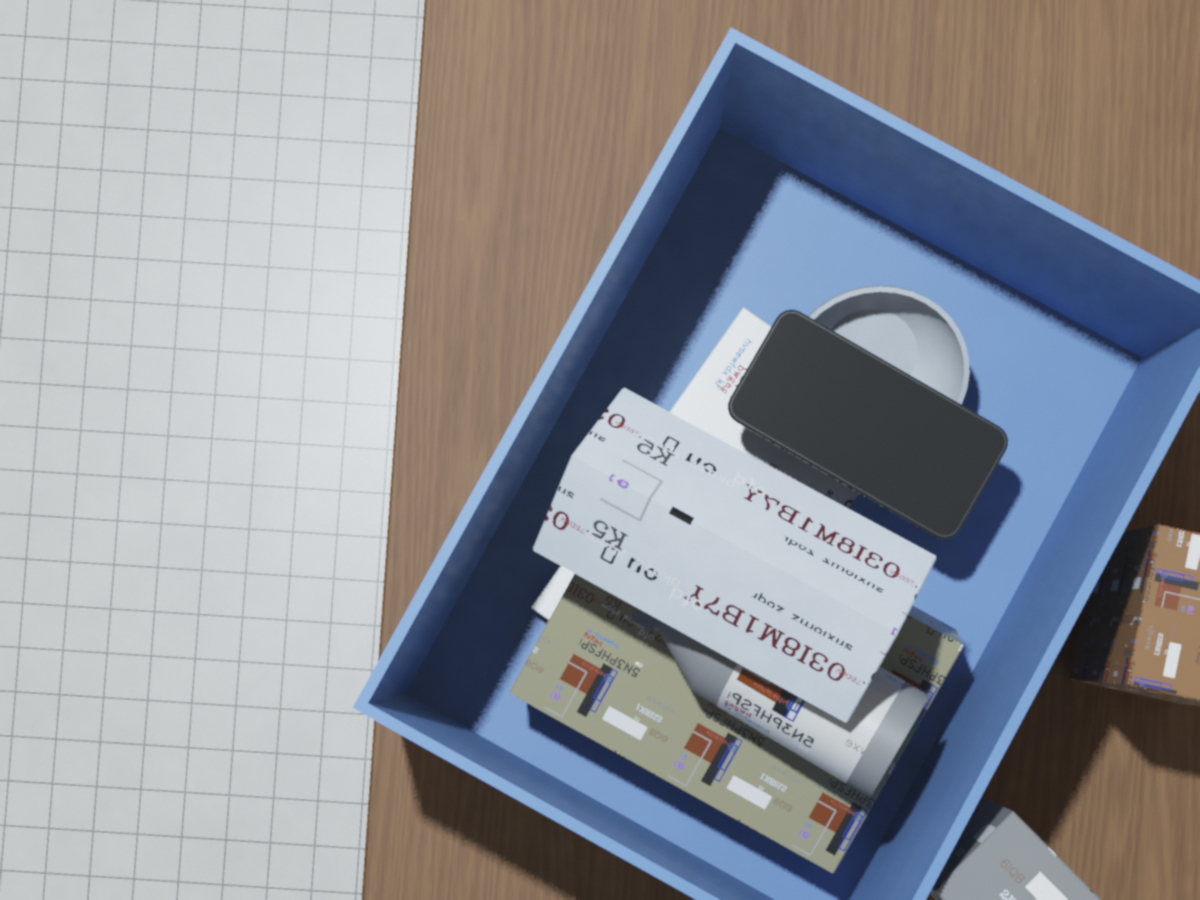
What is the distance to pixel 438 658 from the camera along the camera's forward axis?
4.859 ft

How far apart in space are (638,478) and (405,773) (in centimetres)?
30.0

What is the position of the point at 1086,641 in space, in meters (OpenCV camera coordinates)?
(0.283, 0.111, 1.449)

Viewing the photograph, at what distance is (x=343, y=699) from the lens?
7.454ft

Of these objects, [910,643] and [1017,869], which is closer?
[1017,869]

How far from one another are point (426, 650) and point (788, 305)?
29.9 centimetres

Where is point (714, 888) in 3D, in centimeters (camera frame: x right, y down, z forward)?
(6.0, 23.0, 130.5)

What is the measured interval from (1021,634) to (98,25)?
128.1 cm

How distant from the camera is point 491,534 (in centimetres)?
147.0

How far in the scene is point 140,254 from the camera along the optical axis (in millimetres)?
2305

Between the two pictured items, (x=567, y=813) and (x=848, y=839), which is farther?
(x=848, y=839)

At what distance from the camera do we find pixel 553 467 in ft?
4.88

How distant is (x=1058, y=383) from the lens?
1490 mm

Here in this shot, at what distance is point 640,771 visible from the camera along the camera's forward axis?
4.838ft

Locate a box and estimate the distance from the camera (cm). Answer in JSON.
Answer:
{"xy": [733, 553], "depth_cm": 126.7}

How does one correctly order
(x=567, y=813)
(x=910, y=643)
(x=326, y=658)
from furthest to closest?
(x=326, y=658) → (x=910, y=643) → (x=567, y=813)

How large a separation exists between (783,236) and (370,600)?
0.89 m

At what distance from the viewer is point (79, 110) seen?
2.31 m
